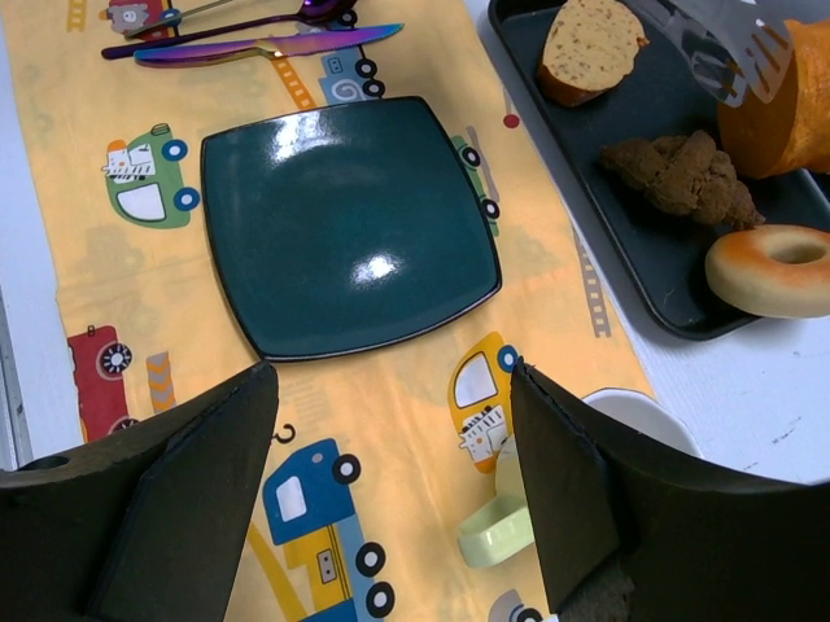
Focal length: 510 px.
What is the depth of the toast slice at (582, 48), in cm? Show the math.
Real size: about 7.4 cm
Opposite edges: (550, 31), (627, 74)
Apparent size = sqrt((627 - 550)^2 + (74 - 31)^2) = 88 px
Depth = focal length * real size / apparent size = 510 * 7.4 / 88 = 42.9 cm
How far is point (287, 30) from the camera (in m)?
0.416
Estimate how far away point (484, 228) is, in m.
0.358
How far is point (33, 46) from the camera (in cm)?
38.4
